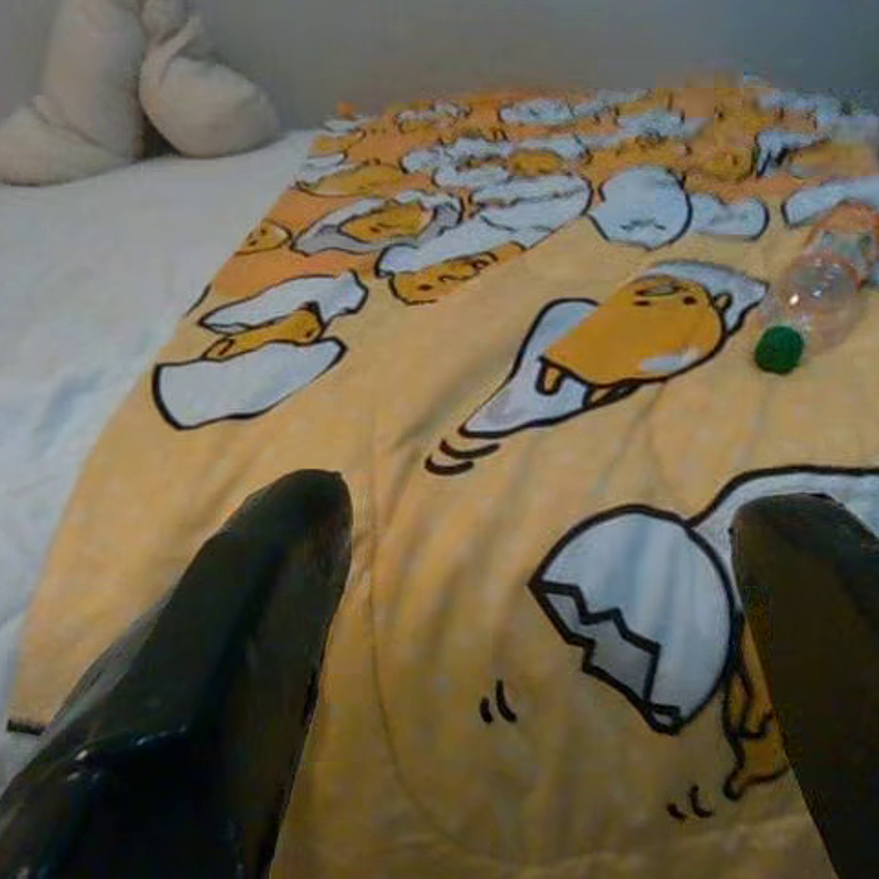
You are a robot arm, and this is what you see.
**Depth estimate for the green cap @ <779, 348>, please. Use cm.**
47.2 centimeters

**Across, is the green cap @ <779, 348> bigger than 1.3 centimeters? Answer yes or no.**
yes

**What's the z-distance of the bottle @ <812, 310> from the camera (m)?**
0.515 meters

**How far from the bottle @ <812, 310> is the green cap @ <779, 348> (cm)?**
6.7 centimeters

